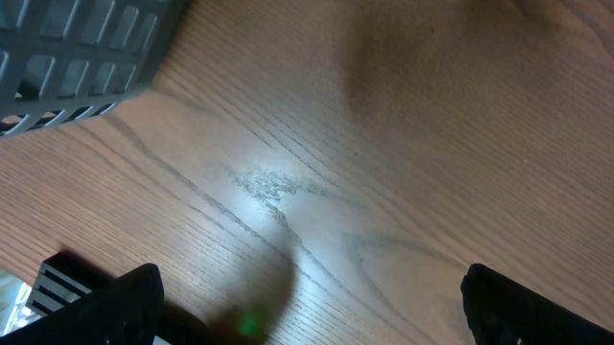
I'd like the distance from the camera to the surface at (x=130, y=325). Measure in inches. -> ~3.2 in
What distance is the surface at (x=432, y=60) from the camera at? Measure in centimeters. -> ~23.2 cm
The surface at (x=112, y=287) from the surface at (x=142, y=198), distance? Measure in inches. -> ~9.0 in
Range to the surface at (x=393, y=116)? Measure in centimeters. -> ~24.4 cm
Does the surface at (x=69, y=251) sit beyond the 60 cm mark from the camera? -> no
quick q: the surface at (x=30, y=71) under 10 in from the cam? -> yes
